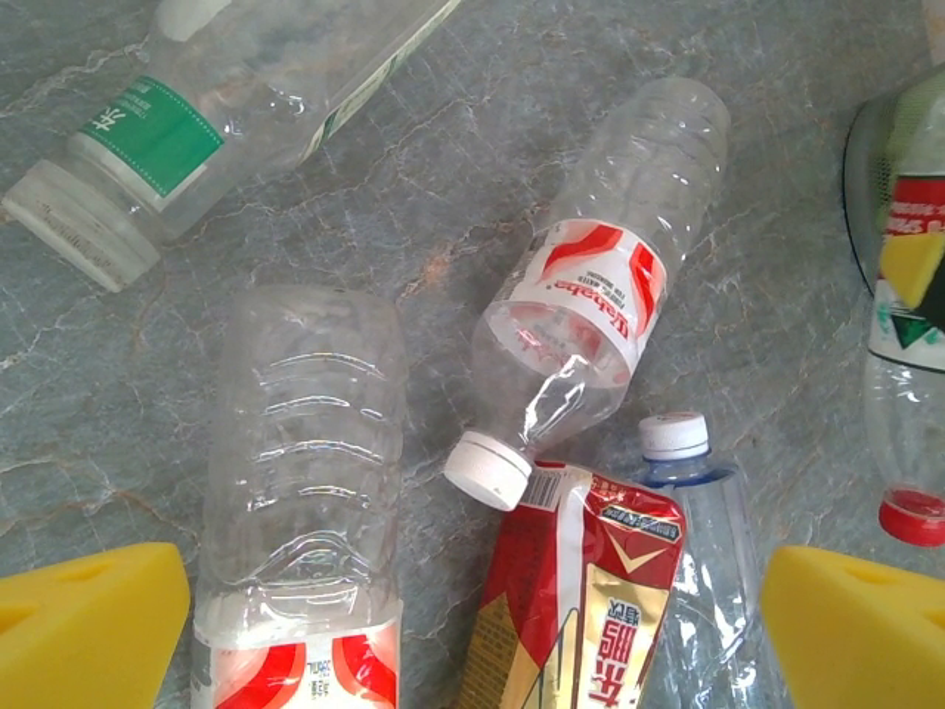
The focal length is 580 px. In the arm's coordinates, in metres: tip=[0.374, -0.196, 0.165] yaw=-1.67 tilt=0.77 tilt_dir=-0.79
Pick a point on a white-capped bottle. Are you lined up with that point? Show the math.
White-capped bottle: at (558, 340)
Going straight down, the gripper lands at: (313, 506)
Offset right in the picture ≈ 0.097 m
Offset up in the picture ≈ 0.056 m
Picture right, in the arm's axes = (cos(yaw), sin(yaw)) = (cos(-1.67), sin(-1.67)) = (-0.099, -0.995)
Picture up, in the arm's axes = (-sin(yaw), cos(yaw)) = (0.995, -0.099)
Move = offset right · picture right + offset up · picture up = 0.097 · (-0.099, -0.995) + 0.056 · (0.995, -0.099) = (0.046, -0.102) m
Target = tip + move = (0.374, -0.196) + (0.046, -0.102) = (0.420, -0.298) m
Distance to move = √(0.046² + (-0.102)²) = 0.112 m
Lined up (within 0.02 m)? 0.112 ≥ 0.02, so no
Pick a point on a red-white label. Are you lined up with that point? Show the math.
Red-white label: at (595, 269)
Going straight down, the gripper lands at: (313, 506)
Offset right in the picture ≈ 0.108 m
Offset up in the picture ≈ 0.084 m
Picture right, in the arm's axes = (cos(yaw), sin(yaw)) = (cos(-1.67), sin(-1.67)) = (-0.099, -0.995)
Picture up, in the arm's axes = (-sin(yaw), cos(yaw)) = (0.995, -0.099)
Move = offset right · picture right + offset up · picture up = 0.108 · (-0.099, -0.995) + 0.084 · (0.995, -0.099) = (0.073, -0.116) m
Target = tip + move = (0.374, -0.196) + (0.073, -0.116) = (0.447, -0.312) m
Distance to move = √(0.073² + (-0.116)²) = 0.137 m
Lined up (within 0.02 m)? 0.137 ≥ 0.02, so no
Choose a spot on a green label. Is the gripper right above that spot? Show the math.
Green label: at (149, 126)
Going straight down, the gripper lands at: (313, 506)
Offset right in the picture ≈ -0.048 m
Offset up in the picture ≈ 0.113 m
Picture right, in the arm's axes = (cos(yaw), sin(yaw)) = (cos(-1.67), sin(-1.67)) = (-0.099, -0.995)
Picture up, in the arm's axes = (-sin(yaw), cos(yaw)) = (0.995, -0.099)
Move = offset right · picture right + offset up · picture up = -0.048 · (-0.099, -0.995) + 0.113 · (0.995, -0.099) = (0.117, 0.037) m
Target = tip + move = (0.374, -0.196) + (0.117, 0.037) = (0.491, -0.159) m
Distance to move = √(0.117² + 0.037²) = 0.123 m
Lined up (within 0.02 m)? 0.123 ≥ 0.02, so no
